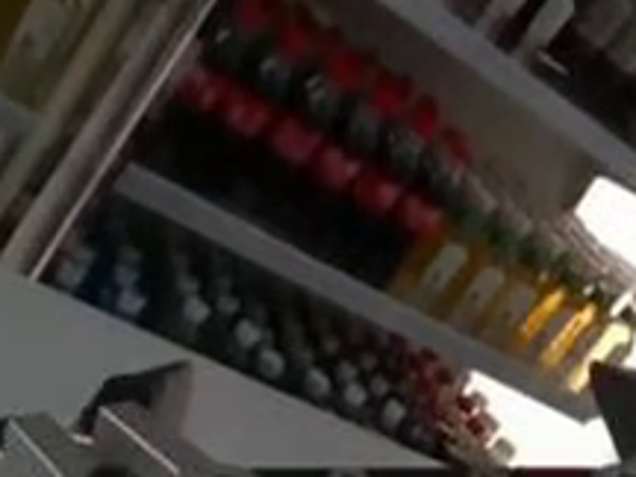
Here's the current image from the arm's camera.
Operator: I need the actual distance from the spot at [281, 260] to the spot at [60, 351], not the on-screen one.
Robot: 0.71m.
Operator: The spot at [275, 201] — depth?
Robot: 1.23m.
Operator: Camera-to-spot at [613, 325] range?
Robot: 1.48m.
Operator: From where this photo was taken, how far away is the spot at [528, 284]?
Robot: 1.39m.
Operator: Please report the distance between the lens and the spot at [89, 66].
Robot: 1.01m.
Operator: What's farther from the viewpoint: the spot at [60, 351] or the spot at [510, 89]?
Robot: The spot at [510, 89].
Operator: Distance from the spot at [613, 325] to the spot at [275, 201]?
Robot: 0.59m.
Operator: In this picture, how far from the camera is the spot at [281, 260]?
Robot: 1.23m.
